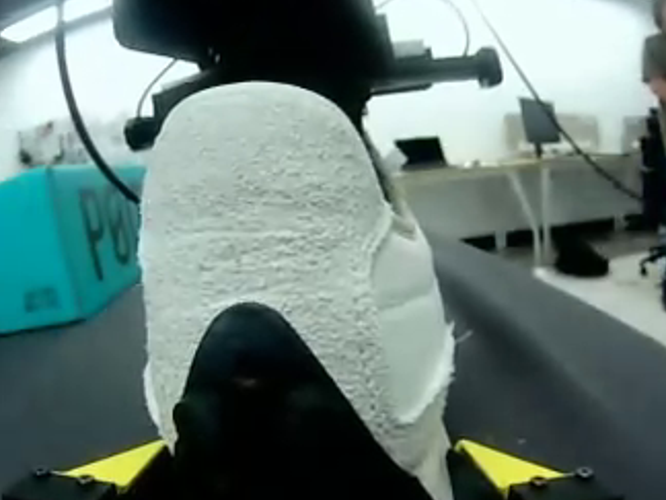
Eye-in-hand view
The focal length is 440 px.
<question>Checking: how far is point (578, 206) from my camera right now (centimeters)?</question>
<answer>340.6 cm</answer>
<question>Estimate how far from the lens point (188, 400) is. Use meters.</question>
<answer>0.076 m</answer>
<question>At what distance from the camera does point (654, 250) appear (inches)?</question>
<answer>99.1 in</answer>
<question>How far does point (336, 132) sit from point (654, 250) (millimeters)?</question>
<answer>3367 mm</answer>
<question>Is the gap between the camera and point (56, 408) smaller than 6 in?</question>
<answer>no</answer>
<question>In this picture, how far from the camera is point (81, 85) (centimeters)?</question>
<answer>289.0 cm</answer>
